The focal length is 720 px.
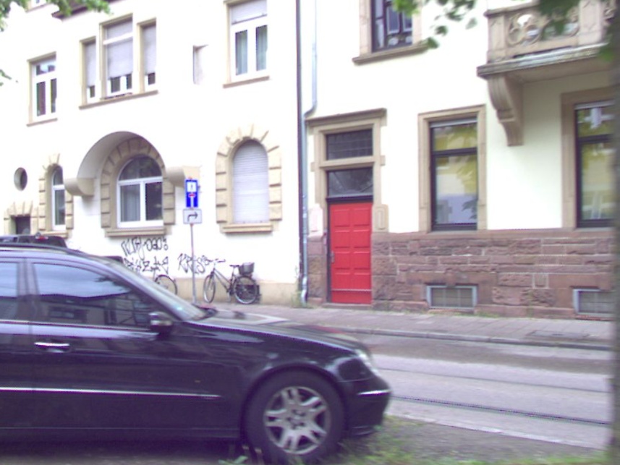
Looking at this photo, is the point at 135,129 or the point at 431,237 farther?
the point at 135,129

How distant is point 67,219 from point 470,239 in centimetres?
1194

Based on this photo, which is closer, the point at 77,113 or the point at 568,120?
the point at 568,120

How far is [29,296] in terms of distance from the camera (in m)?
4.49

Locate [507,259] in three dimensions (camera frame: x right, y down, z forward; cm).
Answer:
(361, 50, 1468)

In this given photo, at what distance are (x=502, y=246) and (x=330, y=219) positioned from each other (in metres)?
3.81

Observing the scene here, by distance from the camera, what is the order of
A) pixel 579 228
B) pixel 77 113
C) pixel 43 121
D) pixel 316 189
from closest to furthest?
pixel 579 228 → pixel 316 189 → pixel 77 113 → pixel 43 121

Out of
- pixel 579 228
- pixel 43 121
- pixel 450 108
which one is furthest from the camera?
pixel 43 121

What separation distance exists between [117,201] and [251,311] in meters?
15.8

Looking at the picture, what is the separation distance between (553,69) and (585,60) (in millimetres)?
615

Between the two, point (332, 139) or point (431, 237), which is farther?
point (332, 139)

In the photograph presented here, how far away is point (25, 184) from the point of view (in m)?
22.0

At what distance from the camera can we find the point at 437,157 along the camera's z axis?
15.8 metres

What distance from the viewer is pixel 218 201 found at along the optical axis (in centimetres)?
1810

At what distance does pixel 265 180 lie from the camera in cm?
1778

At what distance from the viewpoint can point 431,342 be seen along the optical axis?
469 inches

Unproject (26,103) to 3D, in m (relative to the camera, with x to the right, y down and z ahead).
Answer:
(-9.12, -4.10, 22.18)

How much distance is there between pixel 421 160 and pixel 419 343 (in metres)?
5.10

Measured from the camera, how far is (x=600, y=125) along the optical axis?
14486 mm

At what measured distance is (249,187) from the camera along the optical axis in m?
18.0

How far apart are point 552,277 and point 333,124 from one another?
545 cm

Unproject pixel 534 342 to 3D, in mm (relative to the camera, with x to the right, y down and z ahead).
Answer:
(3325, 1627, 11881)

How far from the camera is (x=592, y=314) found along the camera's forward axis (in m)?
14.0
